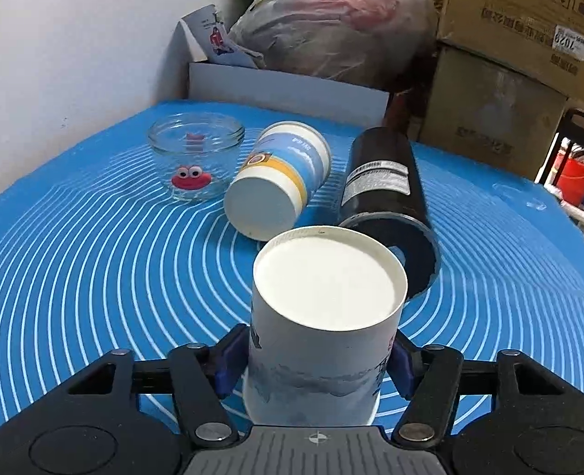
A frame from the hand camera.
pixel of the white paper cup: <324, 316>
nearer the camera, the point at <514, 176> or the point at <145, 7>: point at <145, 7>
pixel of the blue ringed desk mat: <66, 261>
